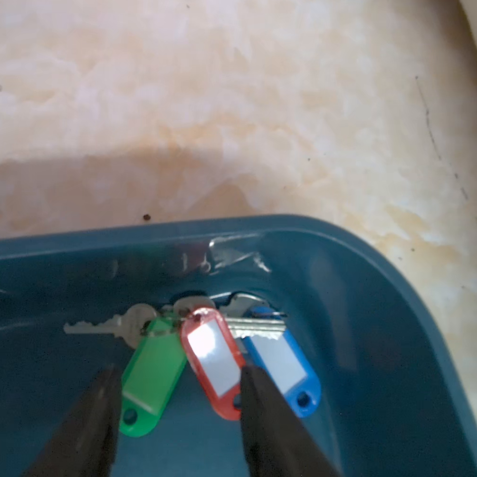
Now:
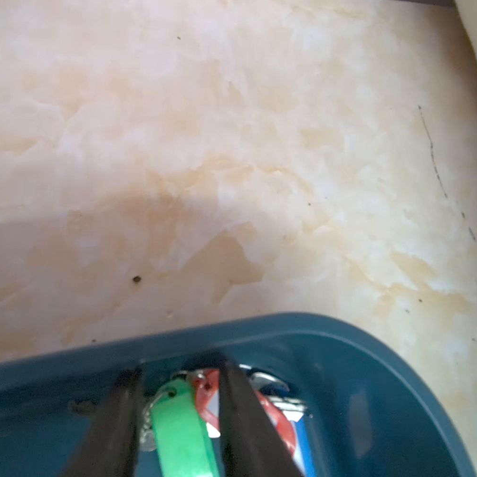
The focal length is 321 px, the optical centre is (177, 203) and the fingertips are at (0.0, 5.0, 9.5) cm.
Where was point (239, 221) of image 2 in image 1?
[242, 171]
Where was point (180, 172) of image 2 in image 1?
[188, 126]
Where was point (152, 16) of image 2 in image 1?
out of view
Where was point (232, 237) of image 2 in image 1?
[235, 185]
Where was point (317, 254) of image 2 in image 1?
[316, 204]
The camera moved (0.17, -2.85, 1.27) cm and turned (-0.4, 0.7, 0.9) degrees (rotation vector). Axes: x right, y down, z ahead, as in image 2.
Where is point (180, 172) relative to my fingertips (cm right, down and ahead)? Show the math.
Same point in image 1: (188, 126)
Lens distortion: small
Without the rotation = (188, 126) rotated by (0.4, -0.7, -0.9) degrees = (183, 124)
Parallax in y = 124 - 172 = -48 px
Pixels from centre = 124 - 203 = -79 px
Depth = (focal length * move down - pixels from centre * move ahead) / parallax = (321 * (-2.85) - (-79) * 1.27) / (-48) = (-914.85 - (-100.33)) / (-48) = -814.52 / (-48) = 17.0 cm
Right of the camera = (x - centre x) * depth / focal length = (180 - 177) * 17.0 / 321 = 0.2 cm
Down from the camera = (y - centre y) * depth / focal length = (172 - 203) * 17.0 / 321 = -1.6 cm
Offset = (right, down, depth) - fingertips = (0.2, -1.6, 17.0) - (0.0, 5.0, 9.5) = (0.2, -6.6, 7.5) cm
Is that point where the fingertips would close? no
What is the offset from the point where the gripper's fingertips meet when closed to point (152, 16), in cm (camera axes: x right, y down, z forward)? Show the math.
Same point in image 1: out of view, so can't triangulate
Depth ≈ 21.4 cm
Right of the camera ≈ -1.7 cm
Down from the camera ≈ -11.7 cm
Offset = (right, down, depth) - fingertips = (-1.7, -11.7, 21.4) - (0.0, 5.0, 9.5) = (-1.7, -16.7, 11.9) cm
Is that point where the fingertips would close? no
